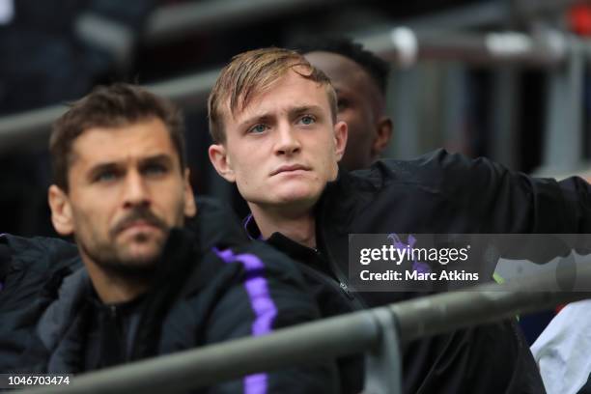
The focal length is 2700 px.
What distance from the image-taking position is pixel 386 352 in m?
4.47

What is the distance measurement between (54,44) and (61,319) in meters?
6.87

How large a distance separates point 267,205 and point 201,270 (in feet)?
4.46

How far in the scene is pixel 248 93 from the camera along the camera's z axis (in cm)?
616

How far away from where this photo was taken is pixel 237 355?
3.98 meters

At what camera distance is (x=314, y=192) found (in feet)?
19.9

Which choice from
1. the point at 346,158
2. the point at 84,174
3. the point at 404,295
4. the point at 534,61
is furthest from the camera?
the point at 534,61

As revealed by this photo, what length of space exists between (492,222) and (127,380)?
8.60 feet

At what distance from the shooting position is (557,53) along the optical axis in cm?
1350

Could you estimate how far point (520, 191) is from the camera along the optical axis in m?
6.36

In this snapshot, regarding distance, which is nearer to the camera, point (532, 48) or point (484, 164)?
point (484, 164)

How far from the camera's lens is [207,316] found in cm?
477

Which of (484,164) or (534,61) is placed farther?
(534,61)

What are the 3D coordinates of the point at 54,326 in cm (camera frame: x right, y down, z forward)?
(-46, 25, 513)

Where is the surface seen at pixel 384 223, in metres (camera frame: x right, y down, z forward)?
(0.21, 0.06, 6.40)

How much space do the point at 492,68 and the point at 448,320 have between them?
1173 cm

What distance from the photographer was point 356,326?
434cm

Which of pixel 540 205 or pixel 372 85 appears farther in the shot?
pixel 372 85

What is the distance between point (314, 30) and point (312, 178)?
9.74 metres

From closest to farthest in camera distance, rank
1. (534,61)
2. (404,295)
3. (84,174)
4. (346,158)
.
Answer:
(84,174), (404,295), (346,158), (534,61)

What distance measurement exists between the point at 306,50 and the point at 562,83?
5.40 metres

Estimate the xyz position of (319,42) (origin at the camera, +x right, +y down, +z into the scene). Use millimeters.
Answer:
(75, -490, 8539)

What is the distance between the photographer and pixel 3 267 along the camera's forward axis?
5.67 metres
